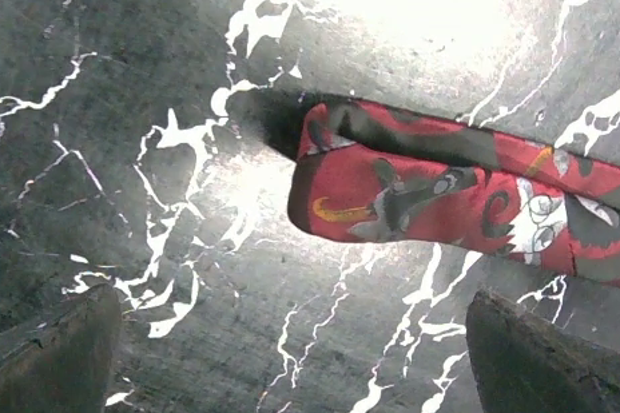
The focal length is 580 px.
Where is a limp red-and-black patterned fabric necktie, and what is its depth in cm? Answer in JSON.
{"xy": [408, 177], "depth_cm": 18.1}
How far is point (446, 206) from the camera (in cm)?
20.0
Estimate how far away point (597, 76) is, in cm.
22.3
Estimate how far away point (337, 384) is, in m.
0.271
